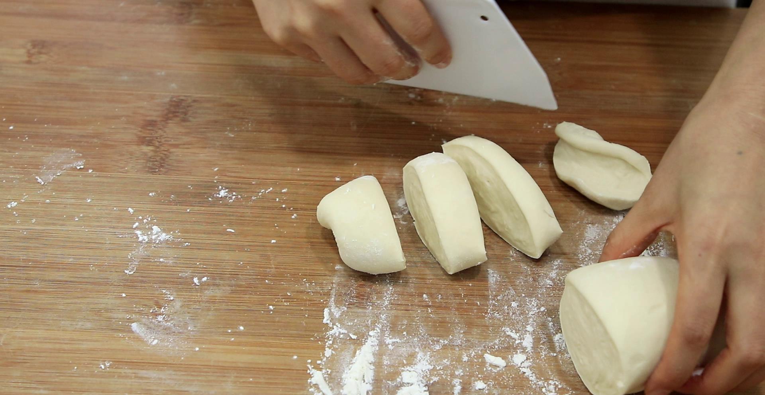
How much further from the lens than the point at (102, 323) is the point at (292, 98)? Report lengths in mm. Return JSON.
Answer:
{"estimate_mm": 99}
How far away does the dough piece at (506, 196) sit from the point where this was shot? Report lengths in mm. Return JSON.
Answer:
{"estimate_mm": 397}
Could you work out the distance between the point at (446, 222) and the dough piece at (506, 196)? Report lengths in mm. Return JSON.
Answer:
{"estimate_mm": 36}
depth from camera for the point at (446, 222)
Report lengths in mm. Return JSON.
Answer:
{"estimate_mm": 384}
